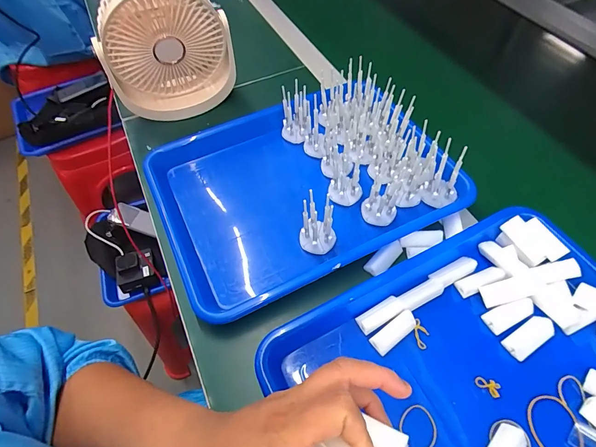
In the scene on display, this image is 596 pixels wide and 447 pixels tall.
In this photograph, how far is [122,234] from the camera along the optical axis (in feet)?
2.575

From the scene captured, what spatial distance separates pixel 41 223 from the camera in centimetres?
140.2

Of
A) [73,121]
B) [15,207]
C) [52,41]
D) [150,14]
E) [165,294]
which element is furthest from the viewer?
[15,207]

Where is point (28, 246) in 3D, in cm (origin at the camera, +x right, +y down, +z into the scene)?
(-97.0, 8.4, 126.4)

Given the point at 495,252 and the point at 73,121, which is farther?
the point at 73,121

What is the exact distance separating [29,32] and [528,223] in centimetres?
130.3

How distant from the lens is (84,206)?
3.440 ft

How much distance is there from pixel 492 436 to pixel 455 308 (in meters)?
0.108

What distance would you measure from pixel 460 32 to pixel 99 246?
1.276 meters

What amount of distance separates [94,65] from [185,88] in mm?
628

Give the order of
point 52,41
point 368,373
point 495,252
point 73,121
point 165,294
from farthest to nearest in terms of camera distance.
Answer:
point 52,41 → point 73,121 → point 165,294 → point 495,252 → point 368,373

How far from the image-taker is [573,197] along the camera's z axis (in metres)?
0.565

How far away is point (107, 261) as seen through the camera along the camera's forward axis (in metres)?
0.736

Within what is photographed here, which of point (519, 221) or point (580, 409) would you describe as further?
point (519, 221)

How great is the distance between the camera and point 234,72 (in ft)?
1.678

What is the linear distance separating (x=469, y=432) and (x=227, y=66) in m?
0.511

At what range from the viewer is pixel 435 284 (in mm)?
347

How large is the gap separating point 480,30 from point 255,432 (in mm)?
1384

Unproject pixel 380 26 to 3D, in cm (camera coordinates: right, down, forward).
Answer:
(21.2, -51.0, 90.9)

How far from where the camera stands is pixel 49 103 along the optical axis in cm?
92.9

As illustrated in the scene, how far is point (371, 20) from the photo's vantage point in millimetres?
900

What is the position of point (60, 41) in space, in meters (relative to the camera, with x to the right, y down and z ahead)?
(-0.678, -0.519, 1.001)
